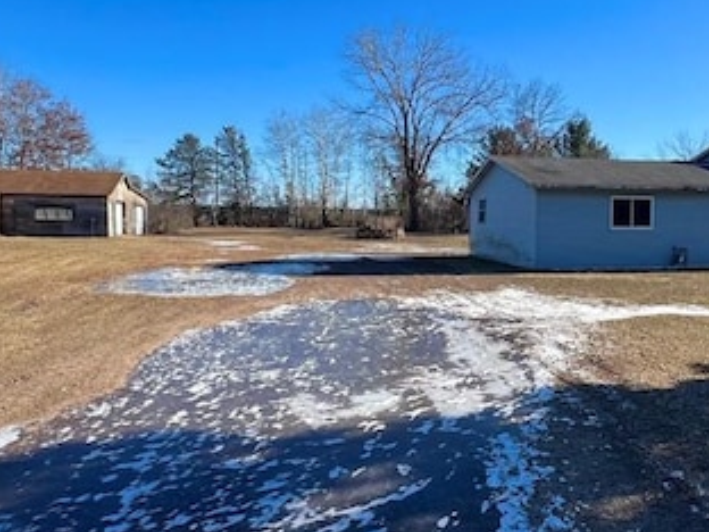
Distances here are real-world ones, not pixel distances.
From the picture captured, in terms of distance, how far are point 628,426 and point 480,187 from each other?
18.4m

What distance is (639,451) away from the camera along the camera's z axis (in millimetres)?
4438

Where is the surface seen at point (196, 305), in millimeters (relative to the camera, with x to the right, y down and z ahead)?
(-2669, 702, 12153)

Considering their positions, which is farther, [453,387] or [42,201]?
[42,201]

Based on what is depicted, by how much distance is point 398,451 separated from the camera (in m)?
4.85

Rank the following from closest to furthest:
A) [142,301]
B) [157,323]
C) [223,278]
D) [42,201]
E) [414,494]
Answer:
[414,494]
[157,323]
[142,301]
[223,278]
[42,201]

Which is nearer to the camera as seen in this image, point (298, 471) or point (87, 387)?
point (298, 471)

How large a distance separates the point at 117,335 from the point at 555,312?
6616 mm

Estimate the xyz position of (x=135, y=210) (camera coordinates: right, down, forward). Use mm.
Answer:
(-13640, -3620, 45003)

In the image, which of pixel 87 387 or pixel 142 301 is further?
pixel 142 301

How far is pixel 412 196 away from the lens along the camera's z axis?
41.3m

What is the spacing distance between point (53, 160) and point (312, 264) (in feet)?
119

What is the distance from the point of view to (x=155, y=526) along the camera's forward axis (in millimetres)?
4024

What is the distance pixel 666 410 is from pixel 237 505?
3581 millimetres

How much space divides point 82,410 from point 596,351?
5.49 m

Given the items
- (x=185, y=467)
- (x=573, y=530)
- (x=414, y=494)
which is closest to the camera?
(x=573, y=530)

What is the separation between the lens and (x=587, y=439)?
15.5 feet

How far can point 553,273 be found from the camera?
16.7m

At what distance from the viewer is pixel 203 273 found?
58.0ft

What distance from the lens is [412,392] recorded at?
20.6 feet

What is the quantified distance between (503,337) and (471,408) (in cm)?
304

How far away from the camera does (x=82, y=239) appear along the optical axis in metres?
36.0

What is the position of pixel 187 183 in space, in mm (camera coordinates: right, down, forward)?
(-15077, -7870, 64886)
